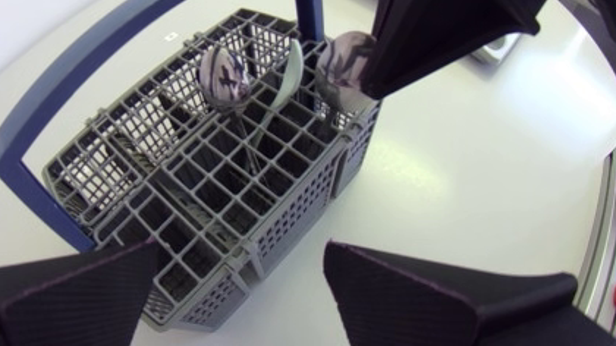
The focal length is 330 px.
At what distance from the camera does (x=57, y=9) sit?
0.446m

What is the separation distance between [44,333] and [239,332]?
0.233 metres

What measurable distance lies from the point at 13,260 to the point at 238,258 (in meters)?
0.302

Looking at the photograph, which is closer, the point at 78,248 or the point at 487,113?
the point at 78,248

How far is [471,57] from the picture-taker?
16.62 inches

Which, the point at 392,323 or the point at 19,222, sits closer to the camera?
the point at 392,323

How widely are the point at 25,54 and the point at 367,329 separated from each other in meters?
0.683

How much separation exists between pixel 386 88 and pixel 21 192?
16.5 cm

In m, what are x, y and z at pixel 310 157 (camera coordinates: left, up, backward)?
(-0.001, 0.009, -0.197)

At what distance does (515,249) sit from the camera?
290 millimetres

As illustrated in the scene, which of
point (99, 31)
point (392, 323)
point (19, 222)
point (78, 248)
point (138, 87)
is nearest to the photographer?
point (392, 323)

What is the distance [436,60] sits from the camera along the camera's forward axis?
130mm

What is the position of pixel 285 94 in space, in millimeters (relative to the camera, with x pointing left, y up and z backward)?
(13, 47, -196)

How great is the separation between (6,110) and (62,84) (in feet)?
1.524

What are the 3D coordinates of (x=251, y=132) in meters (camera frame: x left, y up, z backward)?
(0.034, 0.024, -0.198)

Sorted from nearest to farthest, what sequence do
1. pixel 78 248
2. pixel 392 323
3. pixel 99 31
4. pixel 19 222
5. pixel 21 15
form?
1. pixel 392 323
2. pixel 99 31
3. pixel 78 248
4. pixel 19 222
5. pixel 21 15

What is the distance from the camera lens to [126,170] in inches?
7.27

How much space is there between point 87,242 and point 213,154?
9.1 centimetres

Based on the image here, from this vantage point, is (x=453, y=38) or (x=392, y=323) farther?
(x=453, y=38)

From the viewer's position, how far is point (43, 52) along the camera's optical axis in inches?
16.57

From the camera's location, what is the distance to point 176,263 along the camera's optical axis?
0.532 ft

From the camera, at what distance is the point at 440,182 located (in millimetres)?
323

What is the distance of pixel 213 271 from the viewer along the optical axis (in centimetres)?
15.7
